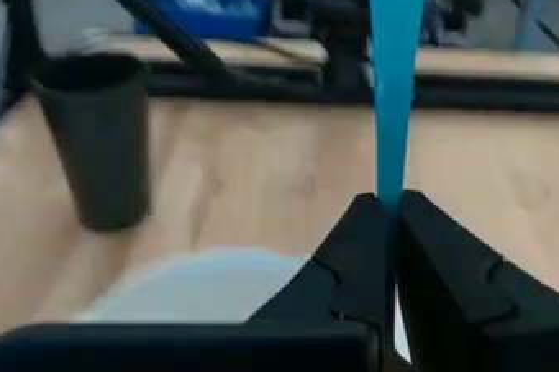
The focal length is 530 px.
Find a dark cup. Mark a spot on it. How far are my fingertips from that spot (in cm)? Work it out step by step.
Where the fingertips would meet: pixel (383, 213), depth ≈ 10.9 cm
Dark cup: pixel (99, 149), depth ≈ 36.9 cm
Ahead = object depth - fingertip depth = 36.9 - 10.9 = 26.0 cm
Right of the fingertips ≈ -17.3 cm
Down from the fingertips ≈ 0.0 cm
Total distance = √(ahead² + right² + down²) = √(26.0² + (-17.3)² + 0.0²) = 31.2 cm
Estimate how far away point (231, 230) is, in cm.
43.0
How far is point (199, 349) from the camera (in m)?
0.035
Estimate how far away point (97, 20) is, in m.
2.767
